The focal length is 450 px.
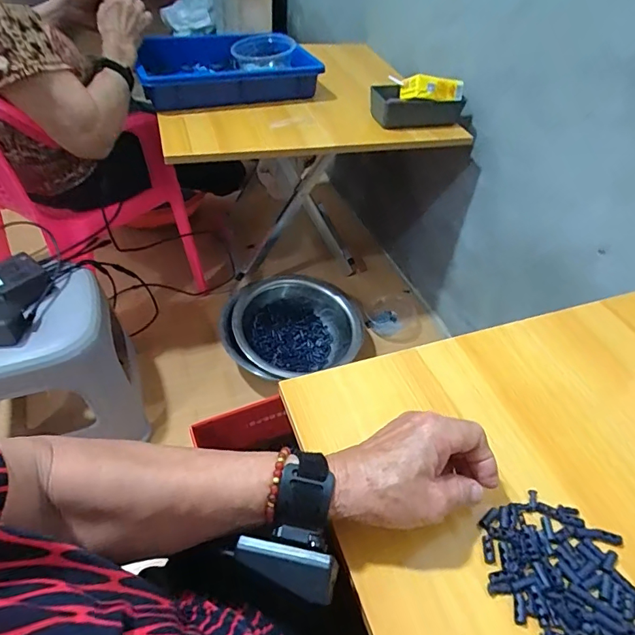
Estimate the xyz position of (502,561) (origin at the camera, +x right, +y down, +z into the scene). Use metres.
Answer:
(0.142, 0.187, 0.344)

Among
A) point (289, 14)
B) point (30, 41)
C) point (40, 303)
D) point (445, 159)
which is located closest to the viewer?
point (30, 41)

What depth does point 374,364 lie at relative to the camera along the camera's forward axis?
0.46 meters

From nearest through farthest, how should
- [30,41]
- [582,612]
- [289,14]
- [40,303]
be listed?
1. [582,612]
2. [30,41]
3. [40,303]
4. [289,14]

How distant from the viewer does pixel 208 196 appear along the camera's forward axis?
4.603 ft

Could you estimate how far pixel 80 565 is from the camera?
0.25 metres

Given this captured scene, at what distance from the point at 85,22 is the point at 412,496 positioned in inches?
38.71

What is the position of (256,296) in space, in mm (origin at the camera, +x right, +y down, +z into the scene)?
(-149, -52, 1097)

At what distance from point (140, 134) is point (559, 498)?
951 millimetres

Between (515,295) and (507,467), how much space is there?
63.1 cm

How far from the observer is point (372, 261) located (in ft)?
4.45

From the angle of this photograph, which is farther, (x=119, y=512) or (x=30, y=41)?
(x=30, y=41)

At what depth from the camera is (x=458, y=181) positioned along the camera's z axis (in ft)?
3.55

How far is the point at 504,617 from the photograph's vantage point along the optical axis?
32.2cm

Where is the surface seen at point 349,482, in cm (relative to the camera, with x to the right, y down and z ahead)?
(2.2, 11.3, 30.8)

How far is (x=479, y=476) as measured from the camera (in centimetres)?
35.6

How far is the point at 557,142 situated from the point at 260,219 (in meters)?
0.97

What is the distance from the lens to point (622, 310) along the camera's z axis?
580mm

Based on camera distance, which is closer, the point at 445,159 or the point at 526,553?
the point at 526,553

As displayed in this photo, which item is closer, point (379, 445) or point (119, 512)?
point (119, 512)

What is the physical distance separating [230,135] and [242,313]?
0.40m

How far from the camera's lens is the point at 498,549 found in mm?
350

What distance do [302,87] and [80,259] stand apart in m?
0.57
